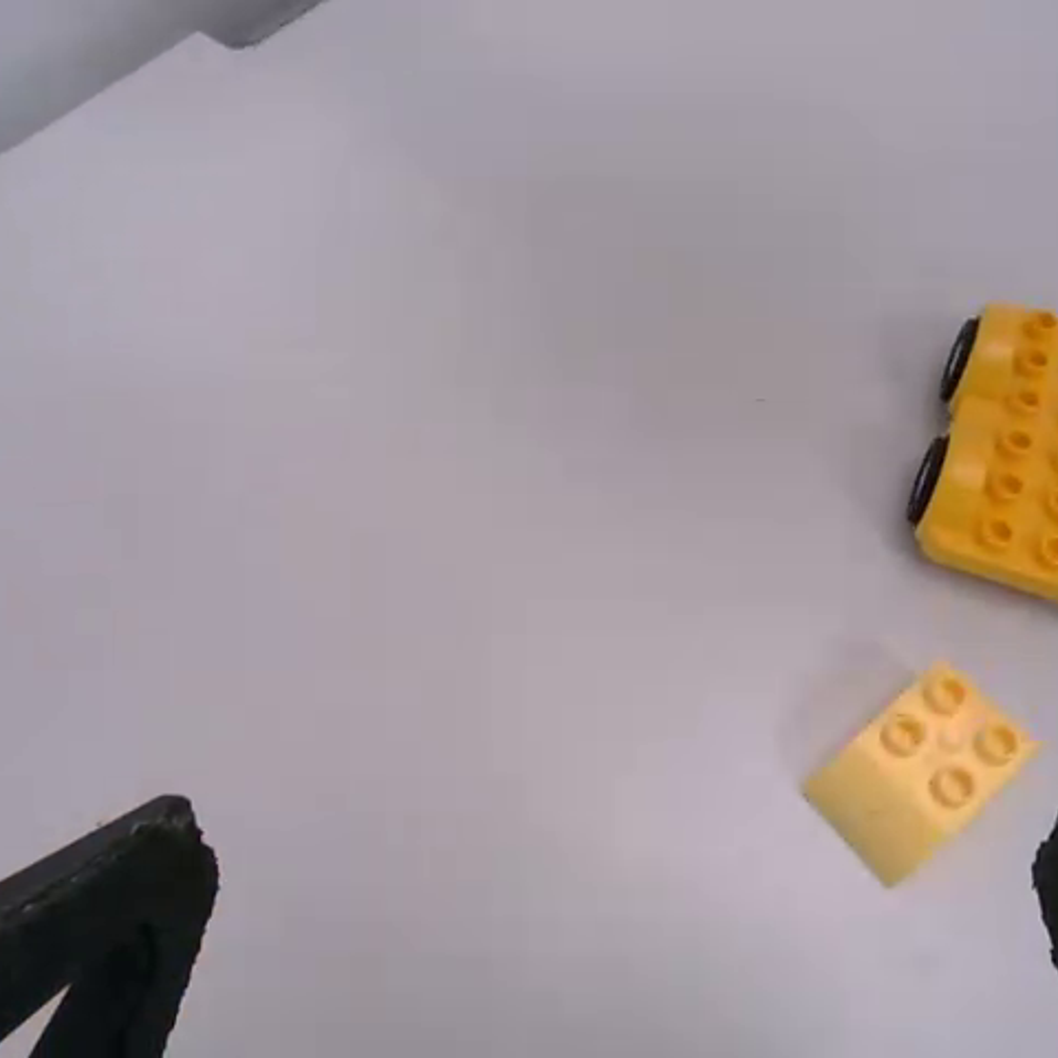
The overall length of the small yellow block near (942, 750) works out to 5.0 centimetres.
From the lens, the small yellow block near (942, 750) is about 21.2 centimetres away.
